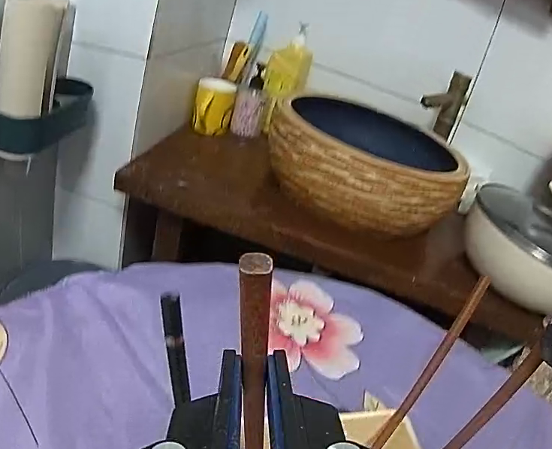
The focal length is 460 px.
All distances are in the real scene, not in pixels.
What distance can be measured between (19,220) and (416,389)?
772 mm

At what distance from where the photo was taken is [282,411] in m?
0.094

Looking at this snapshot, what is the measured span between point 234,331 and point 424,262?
0.402 m

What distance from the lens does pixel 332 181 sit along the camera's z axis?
71.7cm

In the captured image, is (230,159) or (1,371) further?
(230,159)

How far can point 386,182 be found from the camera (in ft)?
2.257

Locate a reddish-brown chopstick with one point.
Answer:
(255, 331)

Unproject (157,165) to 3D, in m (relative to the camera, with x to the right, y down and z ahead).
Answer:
(-0.210, -0.105, 0.798)

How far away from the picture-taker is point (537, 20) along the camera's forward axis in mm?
876

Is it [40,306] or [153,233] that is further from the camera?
[153,233]

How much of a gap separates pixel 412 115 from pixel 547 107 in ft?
1.137

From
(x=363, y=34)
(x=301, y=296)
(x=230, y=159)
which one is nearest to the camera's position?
(x=301, y=296)

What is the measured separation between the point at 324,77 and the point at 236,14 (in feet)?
0.861

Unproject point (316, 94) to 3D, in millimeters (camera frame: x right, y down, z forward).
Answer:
(86, -270, 933)

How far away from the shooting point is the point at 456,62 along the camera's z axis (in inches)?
38.20

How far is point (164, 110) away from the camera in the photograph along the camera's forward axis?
0.863 meters

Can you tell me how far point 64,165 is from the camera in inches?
33.13

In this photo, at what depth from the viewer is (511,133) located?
1011mm
